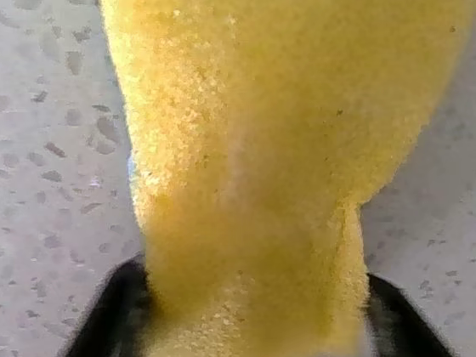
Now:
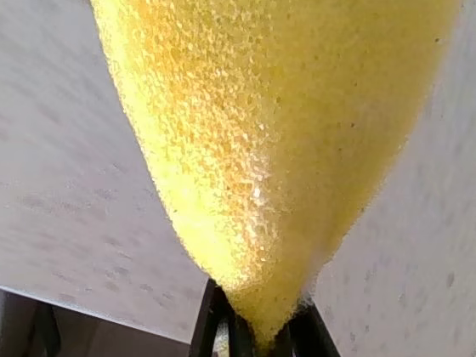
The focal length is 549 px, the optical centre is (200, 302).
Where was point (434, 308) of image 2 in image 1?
[472, 293]
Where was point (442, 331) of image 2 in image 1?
out of view
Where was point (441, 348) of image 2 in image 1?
out of view
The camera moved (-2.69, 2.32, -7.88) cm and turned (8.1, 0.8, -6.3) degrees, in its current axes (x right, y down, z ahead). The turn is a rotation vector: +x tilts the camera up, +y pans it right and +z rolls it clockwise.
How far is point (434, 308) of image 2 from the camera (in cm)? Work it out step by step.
Match in image 1: (472, 293)
Lens distortion: small
Corrected for the turn = (472, 293) rotated by (-8.1, -0.8, 6.3) degrees = (461, 400)
Parallax in y = 400 - 308 = 92 px
Pixels from centre = 400 - 302 = 98 px
Depth = (focal length · move down - pixels from centre · move ahead) / parallax = (549 · 2.32 - 98 · (-7.88)) / 92 = (1273.68 - (-772.24)) / 92 = 2045.92 / 92 = 22.2 cm
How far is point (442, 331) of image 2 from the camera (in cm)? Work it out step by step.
Match in image 1: out of view, so can't triangulate
Estimated depth ≈ 22.8 cm
